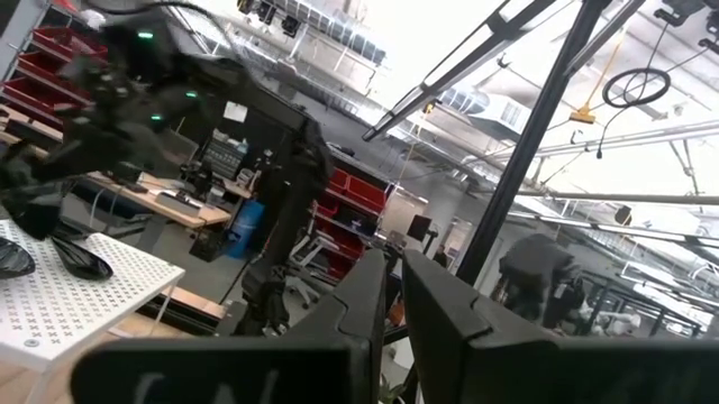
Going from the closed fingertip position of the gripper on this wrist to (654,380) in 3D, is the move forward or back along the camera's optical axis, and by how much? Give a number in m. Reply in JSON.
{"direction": "back", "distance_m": 0.075}

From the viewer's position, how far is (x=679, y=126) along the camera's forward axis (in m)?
2.727

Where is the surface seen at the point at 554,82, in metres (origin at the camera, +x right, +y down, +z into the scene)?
(0.359, -0.231, 0.676)

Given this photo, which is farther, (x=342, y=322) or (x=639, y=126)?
(x=639, y=126)

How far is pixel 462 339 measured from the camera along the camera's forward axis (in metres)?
0.061

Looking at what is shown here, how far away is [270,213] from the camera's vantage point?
3867mm

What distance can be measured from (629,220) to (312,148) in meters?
4.528

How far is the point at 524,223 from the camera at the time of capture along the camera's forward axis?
183.25 inches

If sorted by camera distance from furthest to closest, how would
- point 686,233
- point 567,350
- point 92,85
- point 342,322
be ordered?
point 686,233
point 92,85
point 342,322
point 567,350

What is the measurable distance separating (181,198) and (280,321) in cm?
158.9

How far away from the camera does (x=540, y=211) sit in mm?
4515

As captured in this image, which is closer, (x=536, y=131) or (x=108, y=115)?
(x=108, y=115)

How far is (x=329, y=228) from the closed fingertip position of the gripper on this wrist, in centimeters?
399.4

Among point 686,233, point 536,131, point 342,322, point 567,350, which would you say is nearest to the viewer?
point 567,350

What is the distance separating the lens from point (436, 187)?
4.805 meters

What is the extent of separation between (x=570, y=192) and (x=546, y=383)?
4748mm

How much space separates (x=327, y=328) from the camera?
0.062 metres

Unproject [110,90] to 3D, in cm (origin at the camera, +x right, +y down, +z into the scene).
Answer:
(-28.5, -13.1, 40.7)

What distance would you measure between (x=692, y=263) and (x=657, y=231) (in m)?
0.593

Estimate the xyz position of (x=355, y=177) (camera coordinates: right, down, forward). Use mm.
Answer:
(-84, -330, 4343)

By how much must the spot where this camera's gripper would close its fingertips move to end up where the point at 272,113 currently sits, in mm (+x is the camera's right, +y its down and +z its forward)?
(-151, -163, 458)

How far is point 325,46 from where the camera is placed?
3921 millimetres

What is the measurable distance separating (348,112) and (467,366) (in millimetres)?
4666

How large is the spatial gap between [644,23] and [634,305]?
2936 millimetres

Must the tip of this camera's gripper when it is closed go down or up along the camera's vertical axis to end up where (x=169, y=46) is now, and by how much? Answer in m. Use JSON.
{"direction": "up", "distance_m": 0.219}

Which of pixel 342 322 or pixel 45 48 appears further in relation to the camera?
pixel 45 48

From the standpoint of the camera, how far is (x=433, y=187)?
4.802 metres
